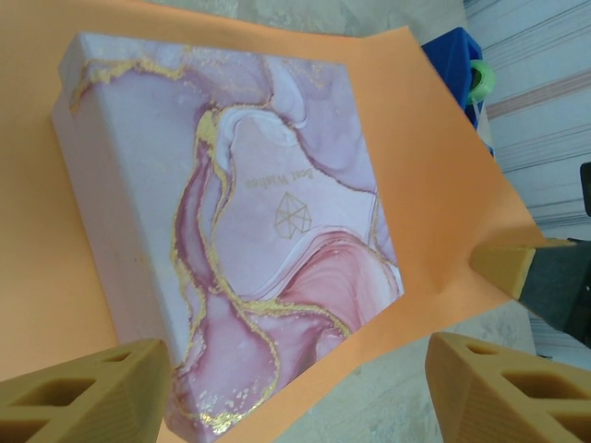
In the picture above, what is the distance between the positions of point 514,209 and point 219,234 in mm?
229

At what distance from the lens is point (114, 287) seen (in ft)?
0.518

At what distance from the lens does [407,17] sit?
460mm

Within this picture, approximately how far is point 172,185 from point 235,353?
68 mm

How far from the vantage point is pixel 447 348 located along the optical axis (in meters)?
0.081

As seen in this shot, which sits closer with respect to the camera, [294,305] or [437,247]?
[294,305]

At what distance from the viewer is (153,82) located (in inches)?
5.19

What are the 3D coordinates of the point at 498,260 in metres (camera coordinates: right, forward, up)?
(0.141, 0.244, -0.028)

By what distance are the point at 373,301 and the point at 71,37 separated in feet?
0.695

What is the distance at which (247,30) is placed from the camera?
265mm

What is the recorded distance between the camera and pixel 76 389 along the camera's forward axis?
0.073m

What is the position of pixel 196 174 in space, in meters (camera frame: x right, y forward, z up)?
(-0.037, 0.139, 0.017)

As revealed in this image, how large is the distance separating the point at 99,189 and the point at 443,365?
134 millimetres

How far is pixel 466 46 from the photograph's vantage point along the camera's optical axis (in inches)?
15.37

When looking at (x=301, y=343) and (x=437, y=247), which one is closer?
(x=301, y=343)

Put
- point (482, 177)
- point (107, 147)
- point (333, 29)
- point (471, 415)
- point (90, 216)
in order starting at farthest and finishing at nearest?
point (333, 29), point (482, 177), point (90, 216), point (107, 147), point (471, 415)

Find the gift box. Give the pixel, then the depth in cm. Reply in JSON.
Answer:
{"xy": [250, 212], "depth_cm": 15.5}

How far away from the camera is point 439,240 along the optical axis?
0.275 metres
